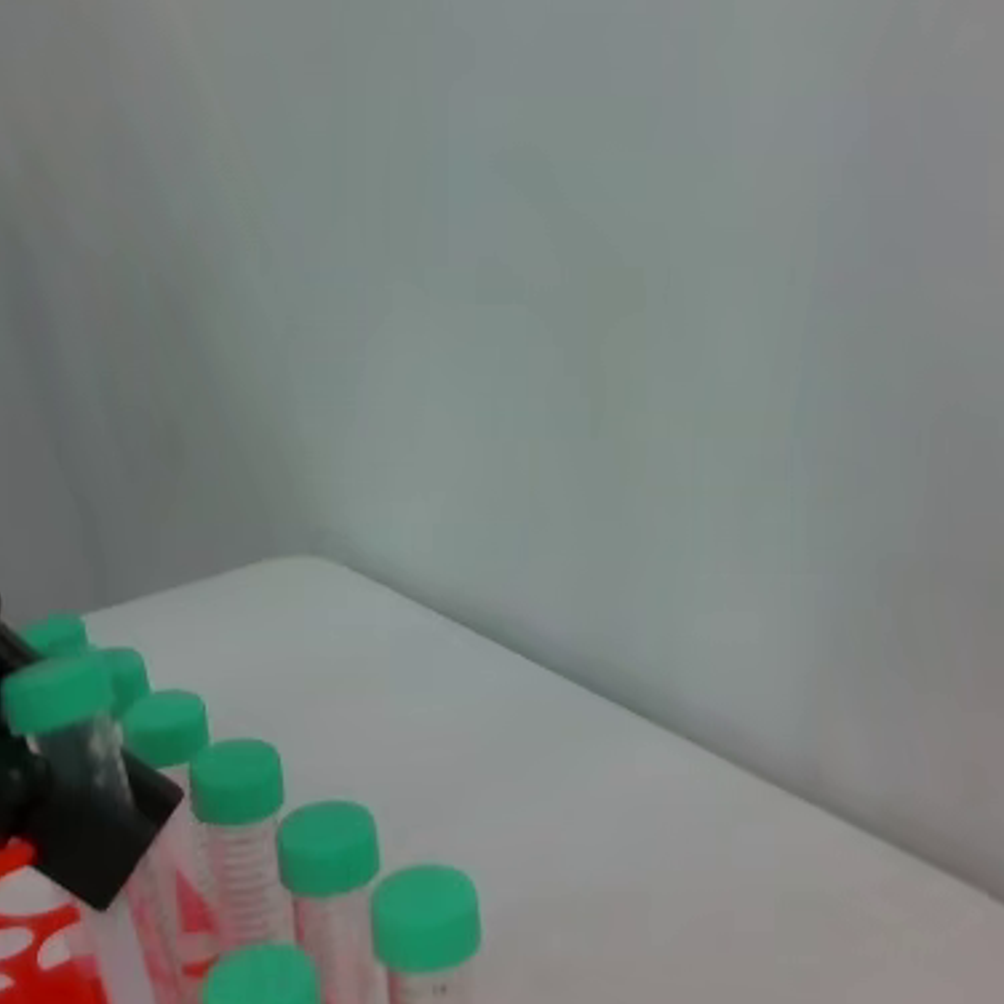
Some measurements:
Prompt: What's the minimum gripper opening that fits around the green cap at column 425, row 914? Report lengths in cm. Just the number.
Response: 1.9

